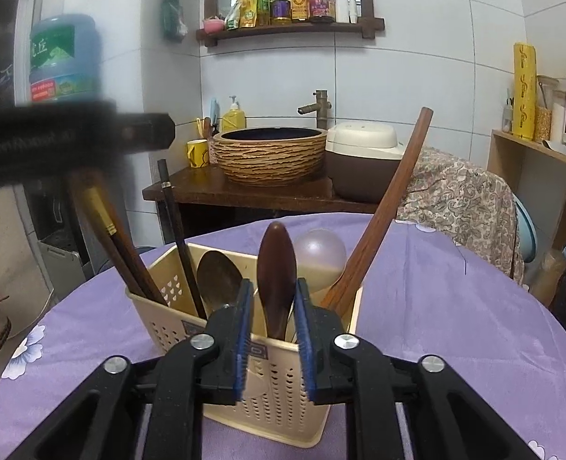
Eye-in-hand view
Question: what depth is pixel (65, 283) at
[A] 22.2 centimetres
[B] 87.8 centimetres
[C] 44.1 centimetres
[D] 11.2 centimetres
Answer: [B] 87.8 centimetres

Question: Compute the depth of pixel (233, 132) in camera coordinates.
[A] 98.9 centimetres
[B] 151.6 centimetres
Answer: [A] 98.9 centimetres

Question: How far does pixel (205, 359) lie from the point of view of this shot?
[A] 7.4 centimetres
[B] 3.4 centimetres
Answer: [A] 7.4 centimetres

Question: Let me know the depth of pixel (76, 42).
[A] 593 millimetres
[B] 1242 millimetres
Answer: [A] 593 millimetres

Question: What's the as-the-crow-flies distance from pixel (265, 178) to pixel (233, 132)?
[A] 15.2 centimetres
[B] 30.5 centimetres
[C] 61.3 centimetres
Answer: [B] 30.5 centimetres

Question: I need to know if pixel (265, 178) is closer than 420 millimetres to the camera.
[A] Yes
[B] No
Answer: [B] No

